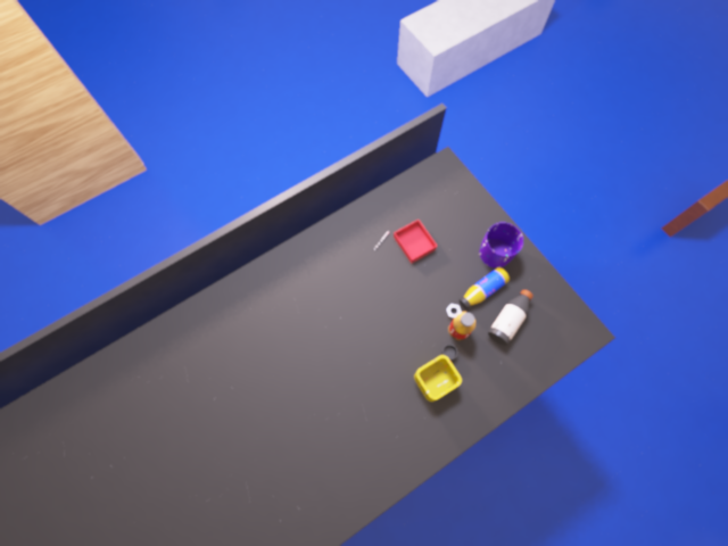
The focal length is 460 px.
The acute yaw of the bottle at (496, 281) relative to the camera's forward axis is 55°.
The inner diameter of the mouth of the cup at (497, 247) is 0.090 m.
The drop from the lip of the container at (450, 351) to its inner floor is 0.016 m.
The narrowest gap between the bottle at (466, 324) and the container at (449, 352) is 0.021 m.
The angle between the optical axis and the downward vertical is 21°.
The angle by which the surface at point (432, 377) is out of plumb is 90°.
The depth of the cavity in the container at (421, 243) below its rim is 0.026 m.
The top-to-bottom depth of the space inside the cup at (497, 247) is 0.088 m.
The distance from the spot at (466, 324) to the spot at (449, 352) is 0.118 m.
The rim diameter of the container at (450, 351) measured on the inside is 0.034 m.
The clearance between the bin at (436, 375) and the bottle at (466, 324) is 0.064 m.
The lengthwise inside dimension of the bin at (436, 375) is 0.077 m.
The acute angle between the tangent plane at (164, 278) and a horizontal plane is 90°.
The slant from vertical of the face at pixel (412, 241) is 90°.
